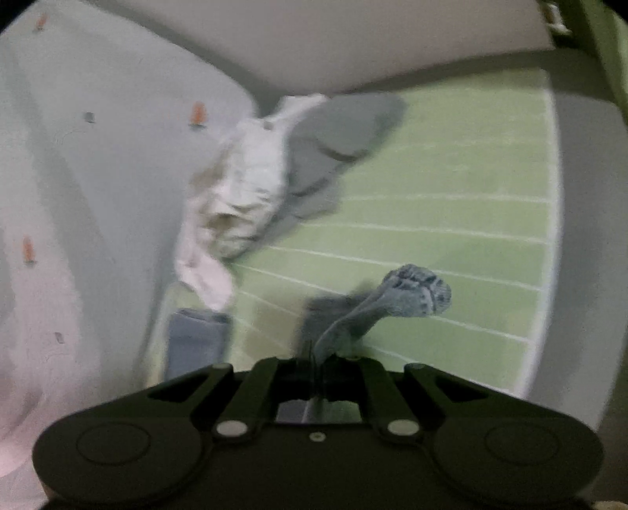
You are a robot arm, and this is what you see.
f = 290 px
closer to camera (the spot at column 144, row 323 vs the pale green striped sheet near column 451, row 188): the pale green striped sheet near column 451, row 188
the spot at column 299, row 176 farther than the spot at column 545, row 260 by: 21.8 cm
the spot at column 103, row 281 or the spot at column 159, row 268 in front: the spot at column 103, row 281
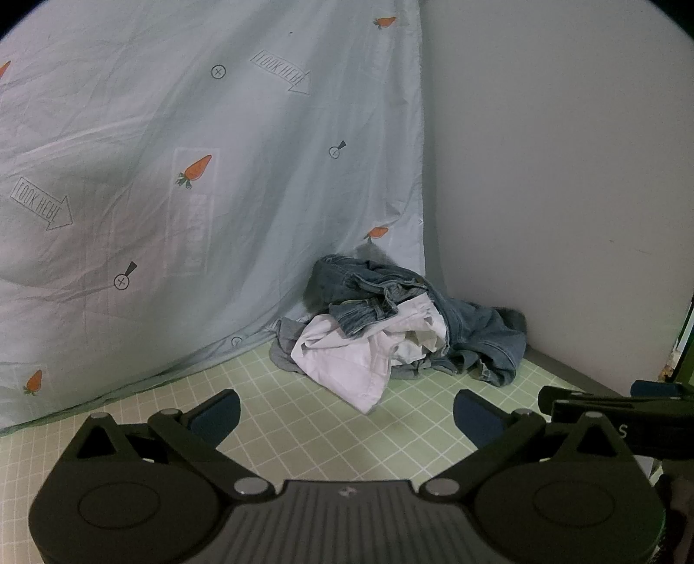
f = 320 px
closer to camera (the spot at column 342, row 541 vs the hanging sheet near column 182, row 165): the spot at column 342, row 541
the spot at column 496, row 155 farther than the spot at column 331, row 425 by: 18.8 cm
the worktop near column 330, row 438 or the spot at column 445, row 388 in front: the worktop near column 330, row 438
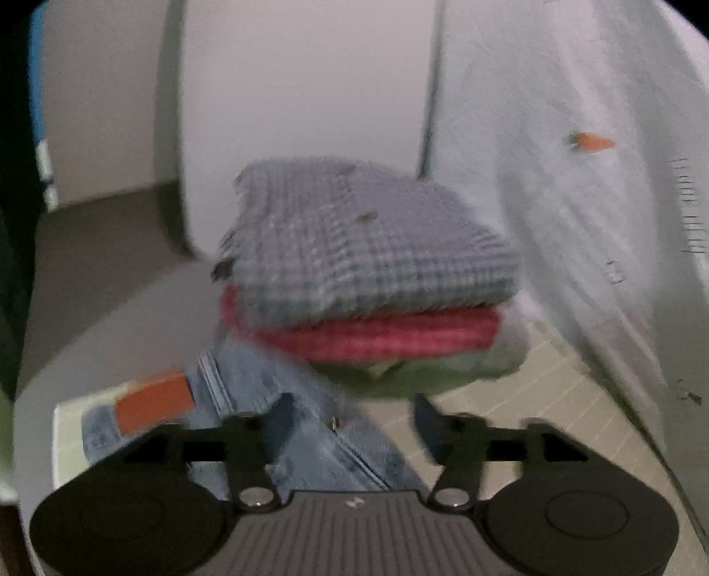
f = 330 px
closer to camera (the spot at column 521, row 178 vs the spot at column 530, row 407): the spot at column 530, row 407
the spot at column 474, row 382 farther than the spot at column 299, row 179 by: 4.7 cm
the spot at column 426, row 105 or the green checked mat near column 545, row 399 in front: the green checked mat near column 545, row 399
